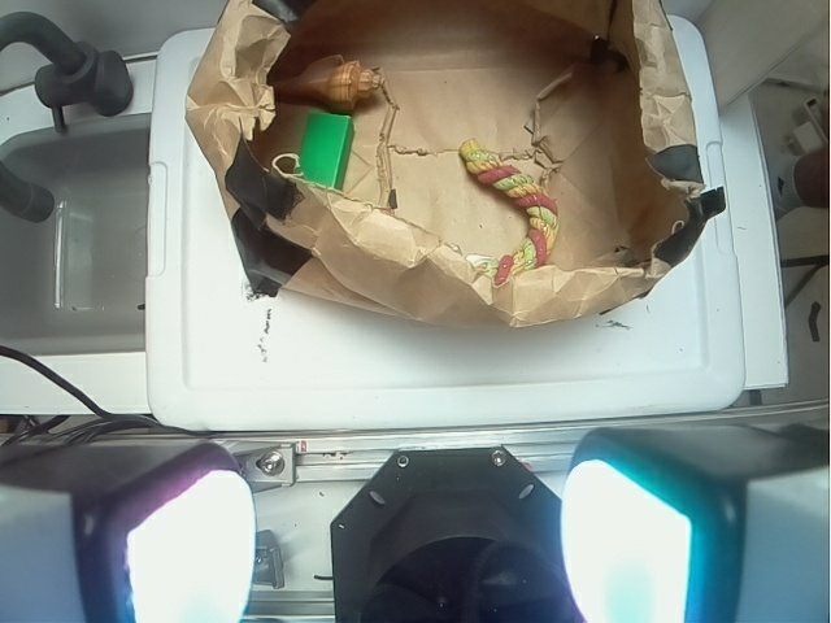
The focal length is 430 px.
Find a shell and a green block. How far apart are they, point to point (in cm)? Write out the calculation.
Shell: pixel (340, 85), depth ≈ 27.4 cm
Green block: pixel (326, 146), depth ≈ 28.6 cm
Gap in the image plane ≈ 3.8 cm
Depth gap = 28.6 − 27.4 = 1.2 cm
Total distance = √(gap in the image plane² + depth gap²) = √(3.8² + 1.2²) = 4.0 cm
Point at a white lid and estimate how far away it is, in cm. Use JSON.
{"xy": [455, 365], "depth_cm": 28.6}
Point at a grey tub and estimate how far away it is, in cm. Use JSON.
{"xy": [78, 234], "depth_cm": 30.4}
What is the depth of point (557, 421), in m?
0.28
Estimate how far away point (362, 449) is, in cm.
28.2
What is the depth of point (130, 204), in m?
0.30
